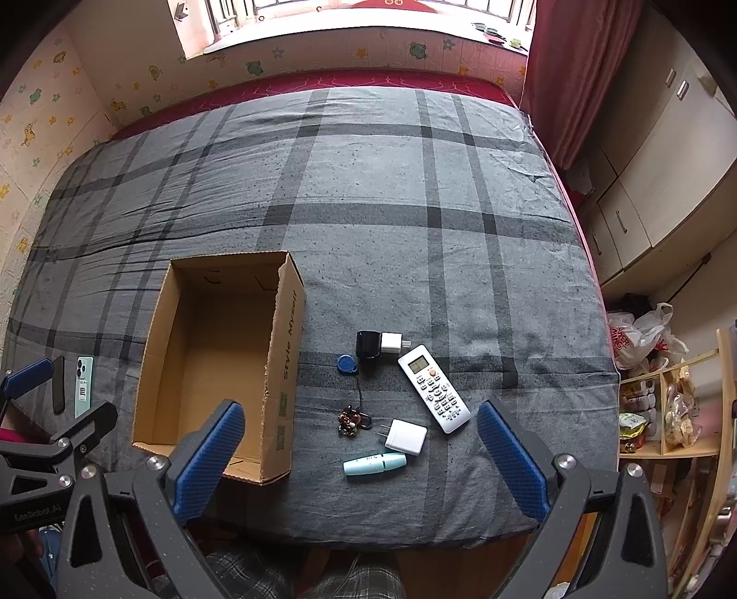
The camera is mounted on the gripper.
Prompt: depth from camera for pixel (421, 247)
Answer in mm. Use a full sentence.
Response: Seen from the camera, pixel (421, 247) lies at a depth of 495 mm.

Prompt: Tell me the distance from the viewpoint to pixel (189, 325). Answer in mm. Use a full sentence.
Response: From the lens, pixel (189, 325) is about 443 mm away.

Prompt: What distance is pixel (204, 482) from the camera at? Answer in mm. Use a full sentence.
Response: Pixel (204, 482) sits 79 mm from the camera.

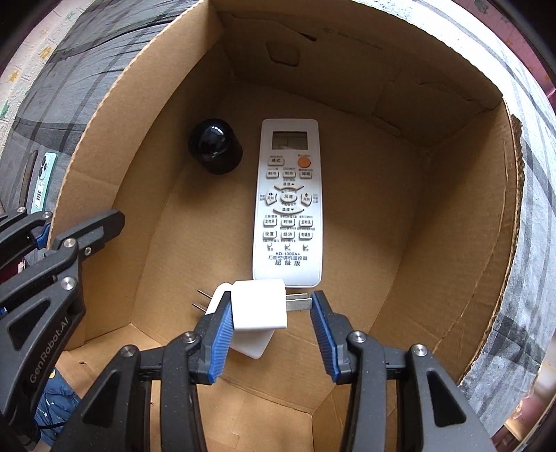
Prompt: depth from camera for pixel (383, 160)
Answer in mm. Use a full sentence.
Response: Seen from the camera, pixel (383, 160) lies at a depth of 161 mm.

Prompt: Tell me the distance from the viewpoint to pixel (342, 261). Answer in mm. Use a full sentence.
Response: From the lens, pixel (342, 261) is about 164 mm away.

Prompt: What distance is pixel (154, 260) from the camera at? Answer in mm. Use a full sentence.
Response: Pixel (154, 260) sits 180 mm from the camera.

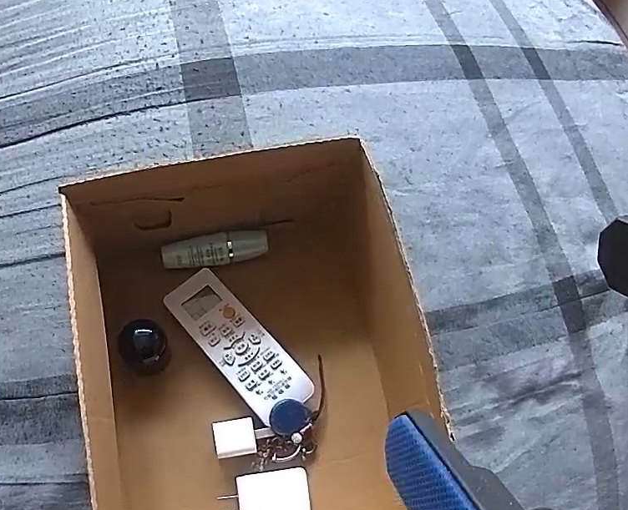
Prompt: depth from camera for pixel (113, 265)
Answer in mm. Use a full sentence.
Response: Seen from the camera, pixel (113, 265) lies at a depth of 407 mm.

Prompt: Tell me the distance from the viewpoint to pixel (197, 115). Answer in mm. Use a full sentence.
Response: From the lens, pixel (197, 115) is about 478 mm away.

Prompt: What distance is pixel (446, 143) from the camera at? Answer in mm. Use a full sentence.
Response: Pixel (446, 143) sits 522 mm from the camera.

